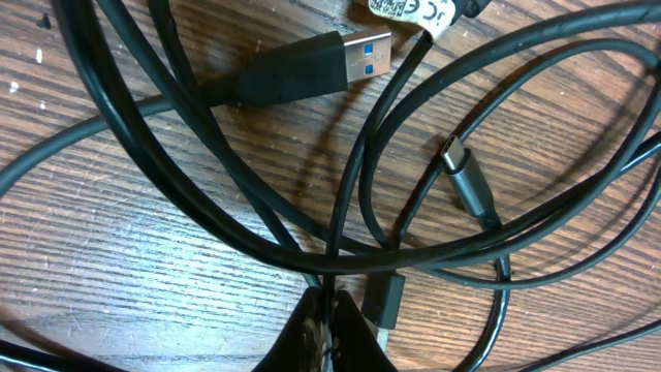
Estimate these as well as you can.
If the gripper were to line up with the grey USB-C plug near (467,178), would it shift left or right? Right
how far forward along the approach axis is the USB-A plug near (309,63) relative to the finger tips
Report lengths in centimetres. About 1.9 centimetres
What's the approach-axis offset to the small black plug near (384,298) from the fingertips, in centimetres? About 1.4 centimetres
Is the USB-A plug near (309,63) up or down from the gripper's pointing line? Up
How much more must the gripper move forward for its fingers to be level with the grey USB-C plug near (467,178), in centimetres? About 2.3 centimetres
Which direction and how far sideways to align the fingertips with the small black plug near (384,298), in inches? Right by 0.7 inches
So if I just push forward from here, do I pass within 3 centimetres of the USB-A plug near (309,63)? No
